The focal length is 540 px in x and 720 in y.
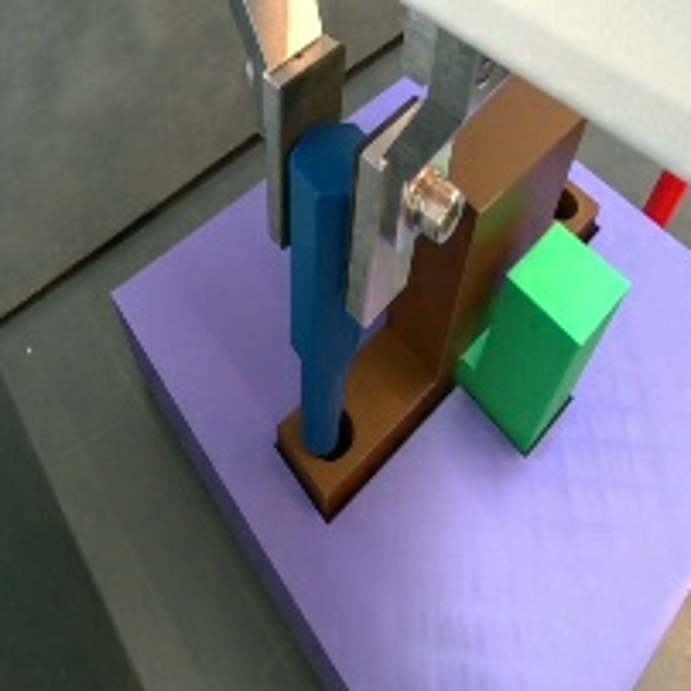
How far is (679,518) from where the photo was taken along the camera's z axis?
21.0cm

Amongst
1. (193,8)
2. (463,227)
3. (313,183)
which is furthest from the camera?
(193,8)

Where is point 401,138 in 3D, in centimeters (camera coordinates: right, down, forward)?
(1.2, -3.3, 11.4)

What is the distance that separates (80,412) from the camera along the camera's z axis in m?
0.277

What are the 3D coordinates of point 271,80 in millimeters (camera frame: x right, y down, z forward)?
(-18, -48, 129)

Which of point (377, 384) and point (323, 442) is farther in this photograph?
point (377, 384)

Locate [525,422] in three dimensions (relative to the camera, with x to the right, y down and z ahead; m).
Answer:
(0.068, 0.022, 0.210)

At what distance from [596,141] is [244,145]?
0.819 feet

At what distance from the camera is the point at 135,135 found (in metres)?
0.330

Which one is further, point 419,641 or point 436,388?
point 436,388

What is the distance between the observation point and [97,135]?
0.317 m

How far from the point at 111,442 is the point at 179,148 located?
155mm

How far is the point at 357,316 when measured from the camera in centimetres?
14.5

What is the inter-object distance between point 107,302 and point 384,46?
27.1cm

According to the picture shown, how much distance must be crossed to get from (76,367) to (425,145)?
24.8cm

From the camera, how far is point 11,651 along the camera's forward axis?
163mm

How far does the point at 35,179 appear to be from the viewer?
301 millimetres

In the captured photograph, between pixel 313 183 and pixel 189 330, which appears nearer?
pixel 313 183

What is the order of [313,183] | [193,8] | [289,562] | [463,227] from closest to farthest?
[313,183] → [463,227] → [289,562] → [193,8]

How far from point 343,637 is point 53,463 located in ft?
0.567

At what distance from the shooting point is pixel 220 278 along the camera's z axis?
252 mm

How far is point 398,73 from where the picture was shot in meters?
0.424

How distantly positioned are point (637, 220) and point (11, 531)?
0.310 meters
